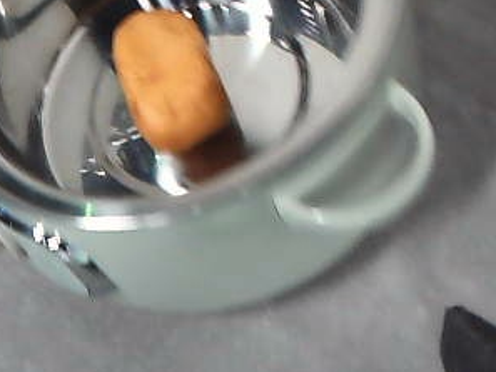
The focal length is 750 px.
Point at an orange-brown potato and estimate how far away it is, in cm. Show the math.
Location: (171, 84)
Opposite edges: (125, 95), (211, 61)
Apparent span = √((211 − 125)² + (95 − 61)²) = 92 px
Actual span ≈ 4.7 cm
Depth = focal length × actual span ÷ apparent span = 750 × 4.7 ÷ 92 = 38.3 cm
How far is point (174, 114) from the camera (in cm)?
37.8
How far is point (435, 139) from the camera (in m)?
0.43
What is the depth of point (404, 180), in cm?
29.8
